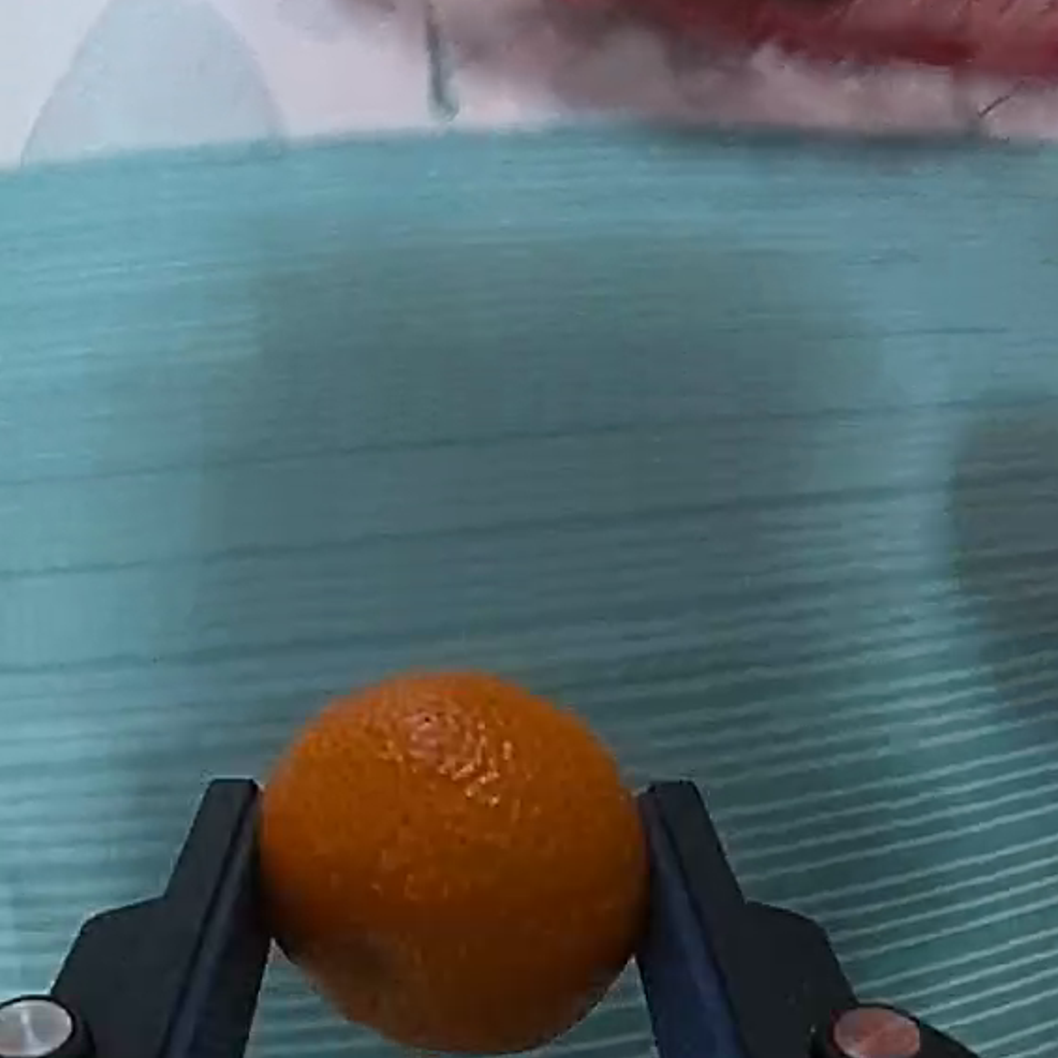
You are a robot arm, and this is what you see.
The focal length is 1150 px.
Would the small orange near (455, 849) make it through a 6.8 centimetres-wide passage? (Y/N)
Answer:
Y.
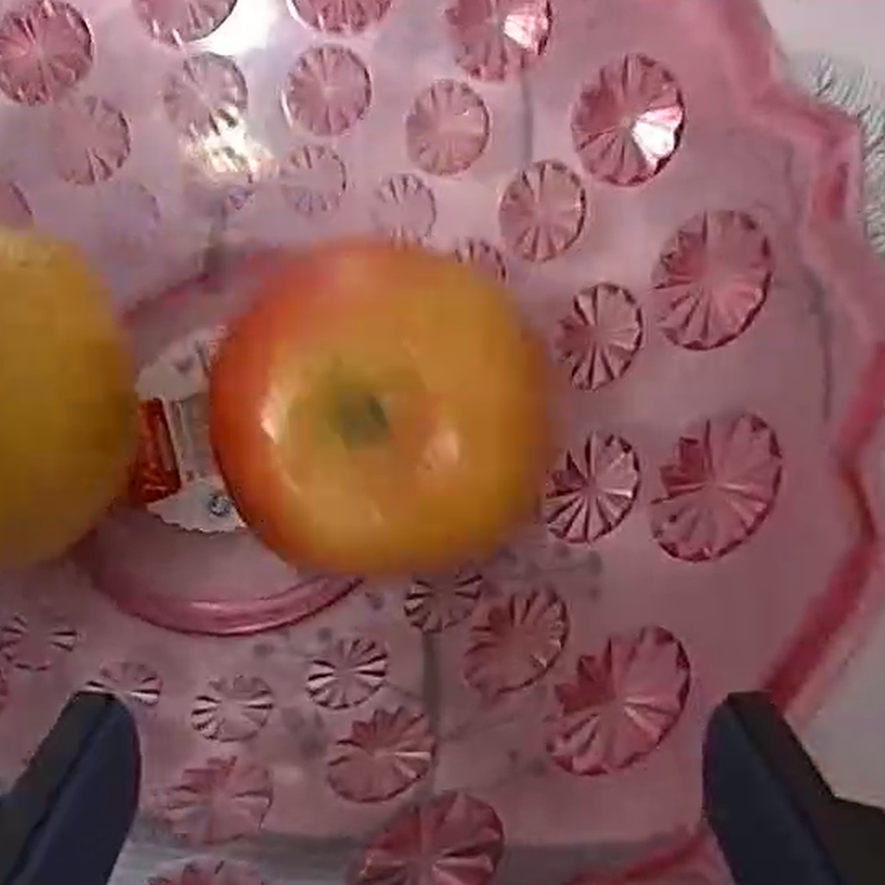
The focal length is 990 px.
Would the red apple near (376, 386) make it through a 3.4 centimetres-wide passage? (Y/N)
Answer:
N.
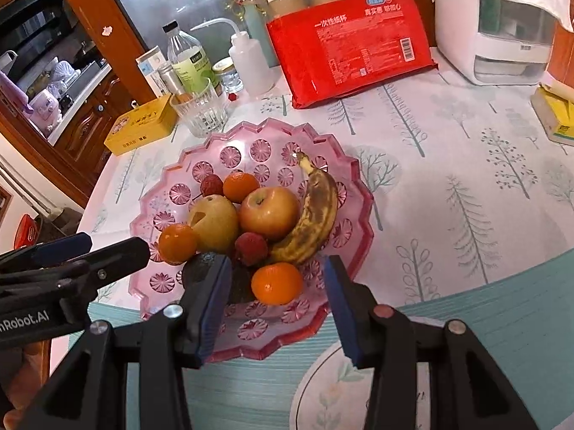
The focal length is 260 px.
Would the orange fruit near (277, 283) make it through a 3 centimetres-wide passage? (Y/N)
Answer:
N.
